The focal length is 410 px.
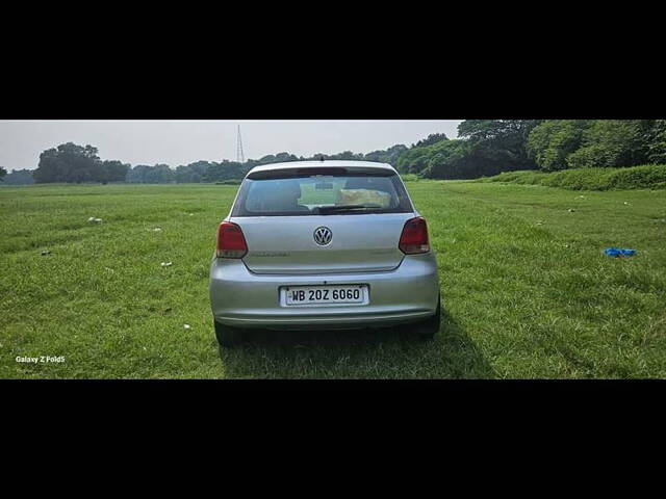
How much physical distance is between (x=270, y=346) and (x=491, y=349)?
5.62 feet

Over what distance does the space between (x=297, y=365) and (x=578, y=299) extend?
2.97m

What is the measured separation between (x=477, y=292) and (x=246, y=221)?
2.79 metres

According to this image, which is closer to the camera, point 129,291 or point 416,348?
point 416,348

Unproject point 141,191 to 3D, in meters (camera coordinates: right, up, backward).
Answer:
(-13.09, 3.94, -28.11)

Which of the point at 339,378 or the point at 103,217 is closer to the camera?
the point at 339,378

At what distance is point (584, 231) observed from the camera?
7938 mm

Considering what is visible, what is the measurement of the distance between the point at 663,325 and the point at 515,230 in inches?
186

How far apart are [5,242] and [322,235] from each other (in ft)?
22.8

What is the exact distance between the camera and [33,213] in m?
11.0

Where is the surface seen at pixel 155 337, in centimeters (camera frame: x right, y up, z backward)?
(-147, -73, -342)

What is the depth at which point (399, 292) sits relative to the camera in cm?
280

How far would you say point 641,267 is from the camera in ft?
16.1

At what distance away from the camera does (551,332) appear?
3.37 meters

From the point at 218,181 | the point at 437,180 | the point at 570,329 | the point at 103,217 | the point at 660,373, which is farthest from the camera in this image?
the point at 437,180

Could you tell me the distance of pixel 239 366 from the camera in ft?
9.76

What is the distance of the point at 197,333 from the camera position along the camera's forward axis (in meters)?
3.52

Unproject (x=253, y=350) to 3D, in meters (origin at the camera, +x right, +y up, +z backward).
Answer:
(-0.62, -0.79, -3.19)

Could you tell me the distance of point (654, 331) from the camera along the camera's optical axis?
335 cm

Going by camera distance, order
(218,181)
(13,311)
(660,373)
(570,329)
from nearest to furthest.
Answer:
(660,373) → (570,329) → (13,311) → (218,181)

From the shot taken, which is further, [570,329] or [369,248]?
[570,329]

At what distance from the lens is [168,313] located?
406 cm

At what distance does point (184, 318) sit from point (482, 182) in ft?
96.4
